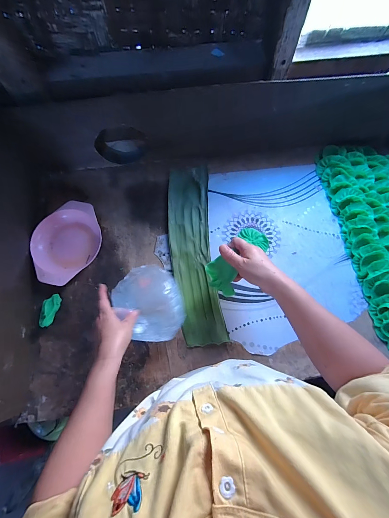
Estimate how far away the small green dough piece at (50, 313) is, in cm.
49.6
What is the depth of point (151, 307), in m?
0.469
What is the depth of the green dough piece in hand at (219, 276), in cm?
46.7
